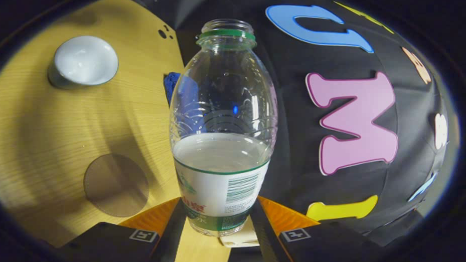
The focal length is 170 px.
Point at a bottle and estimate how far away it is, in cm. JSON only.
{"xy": [222, 101], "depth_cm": 7.7}
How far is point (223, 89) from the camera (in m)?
0.076
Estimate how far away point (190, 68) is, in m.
0.080
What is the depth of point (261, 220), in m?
0.106
